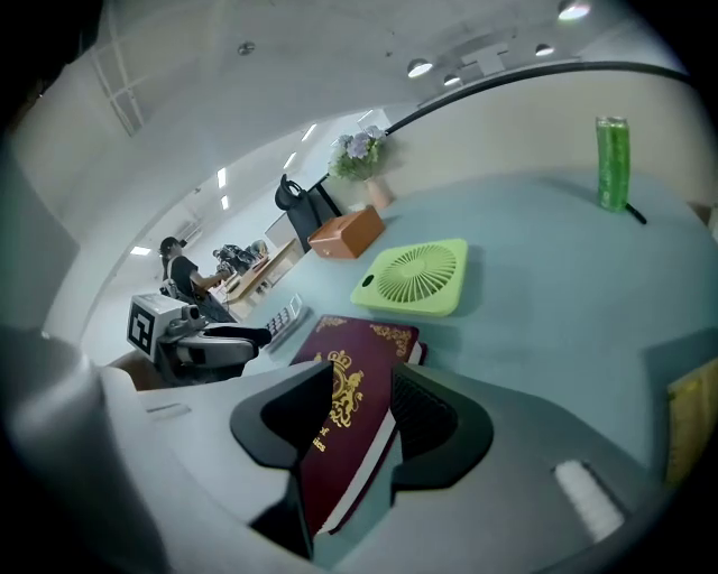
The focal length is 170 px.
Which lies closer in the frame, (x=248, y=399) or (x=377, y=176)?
(x=248, y=399)

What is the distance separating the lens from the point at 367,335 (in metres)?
0.18

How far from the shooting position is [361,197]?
0.75 metres

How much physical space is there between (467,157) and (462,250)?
0.42m

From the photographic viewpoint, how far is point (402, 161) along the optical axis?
1.741ft

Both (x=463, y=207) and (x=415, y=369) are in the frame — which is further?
(x=463, y=207)

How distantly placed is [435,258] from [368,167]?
51.7 cm

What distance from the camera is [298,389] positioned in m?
0.07

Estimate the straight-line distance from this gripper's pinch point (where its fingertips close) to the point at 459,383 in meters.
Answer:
0.07

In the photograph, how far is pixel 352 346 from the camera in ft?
0.58

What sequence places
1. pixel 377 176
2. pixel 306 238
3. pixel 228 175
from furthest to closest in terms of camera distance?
pixel 228 175 → pixel 306 238 → pixel 377 176

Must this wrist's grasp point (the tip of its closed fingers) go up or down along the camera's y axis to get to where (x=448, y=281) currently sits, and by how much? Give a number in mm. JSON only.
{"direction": "up", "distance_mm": 49}

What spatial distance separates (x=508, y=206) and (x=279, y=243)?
2.29 metres

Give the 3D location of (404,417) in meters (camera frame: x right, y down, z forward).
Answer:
(0.024, 0.079, 0.078)

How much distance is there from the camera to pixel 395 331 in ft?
0.54

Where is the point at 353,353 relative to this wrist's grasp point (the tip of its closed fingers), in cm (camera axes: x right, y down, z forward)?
(-0.1, 2.7, 6.3)

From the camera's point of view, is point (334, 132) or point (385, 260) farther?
point (334, 132)

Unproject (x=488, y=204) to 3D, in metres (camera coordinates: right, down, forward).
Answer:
(0.280, -0.162, 0.301)

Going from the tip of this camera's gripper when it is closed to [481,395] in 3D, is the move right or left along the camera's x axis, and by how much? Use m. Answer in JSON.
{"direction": "right", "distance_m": 0.059}

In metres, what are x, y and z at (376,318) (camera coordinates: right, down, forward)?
(0.023, 0.062, 0.254)

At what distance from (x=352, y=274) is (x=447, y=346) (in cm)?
27.0

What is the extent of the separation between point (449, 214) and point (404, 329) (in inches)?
12.80

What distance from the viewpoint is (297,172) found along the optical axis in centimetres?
539.5

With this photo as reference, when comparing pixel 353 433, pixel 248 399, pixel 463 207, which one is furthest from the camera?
pixel 463 207

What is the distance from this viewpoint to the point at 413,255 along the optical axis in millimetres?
260

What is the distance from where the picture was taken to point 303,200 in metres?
0.83

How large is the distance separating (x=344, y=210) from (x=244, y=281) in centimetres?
133.1
